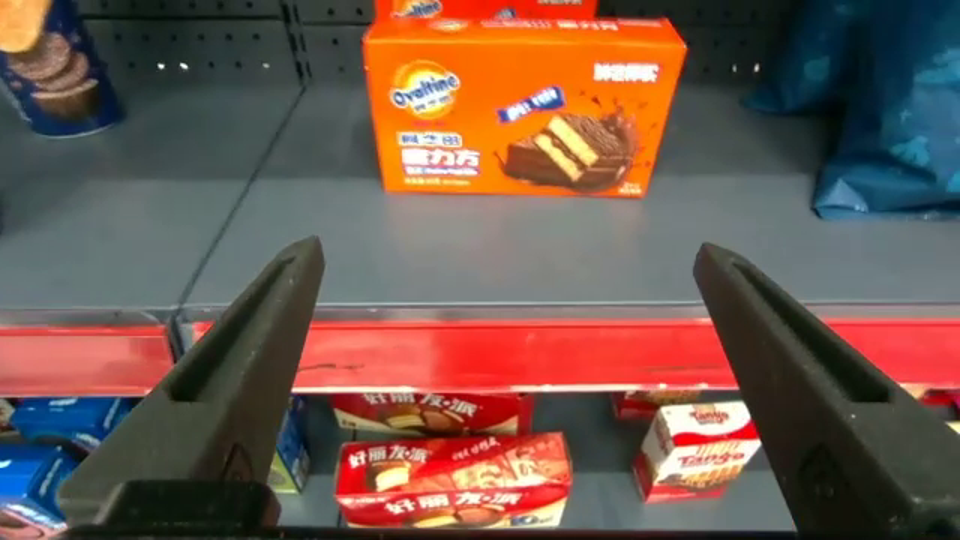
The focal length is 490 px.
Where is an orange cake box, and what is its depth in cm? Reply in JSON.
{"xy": [521, 102], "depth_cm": 29.2}
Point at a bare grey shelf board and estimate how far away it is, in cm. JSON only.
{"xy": [122, 195], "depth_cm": 33.0}
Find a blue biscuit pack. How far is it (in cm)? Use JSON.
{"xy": [38, 467], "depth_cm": 49.3}
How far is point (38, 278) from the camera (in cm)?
26.9
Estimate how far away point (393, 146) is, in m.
0.311
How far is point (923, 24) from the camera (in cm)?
29.5
